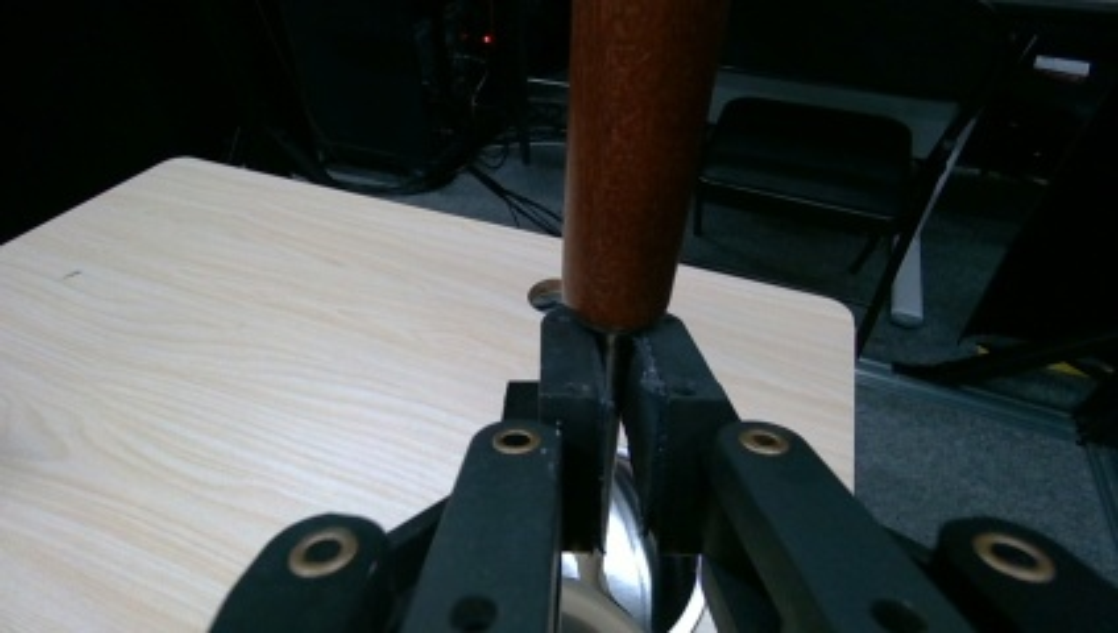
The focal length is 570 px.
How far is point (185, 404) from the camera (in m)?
0.411
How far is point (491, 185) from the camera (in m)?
1.621
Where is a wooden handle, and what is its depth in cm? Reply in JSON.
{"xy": [647, 43], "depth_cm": 7.0}
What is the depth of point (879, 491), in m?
0.993
